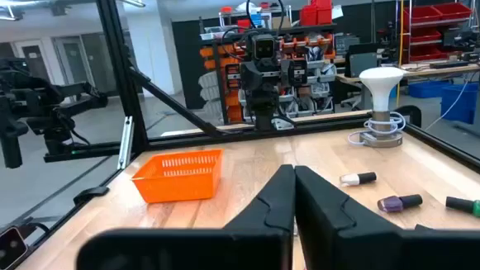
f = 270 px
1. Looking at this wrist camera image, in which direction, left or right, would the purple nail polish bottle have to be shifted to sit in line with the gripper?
Left
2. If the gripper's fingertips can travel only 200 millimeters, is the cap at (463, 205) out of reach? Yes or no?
Yes
